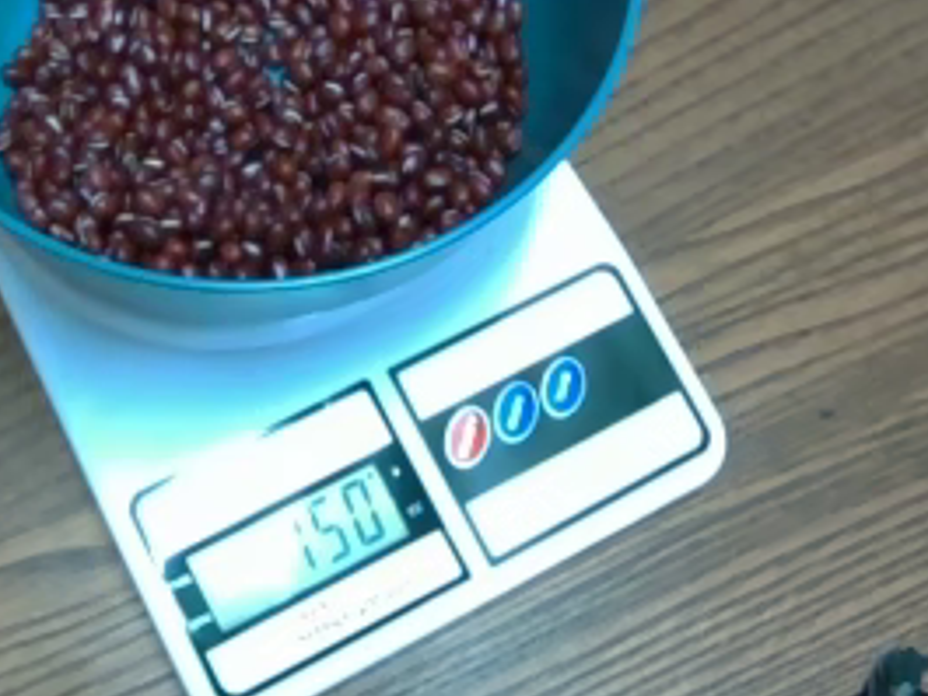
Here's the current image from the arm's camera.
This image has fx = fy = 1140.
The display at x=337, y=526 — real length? That's around 5.4cm.
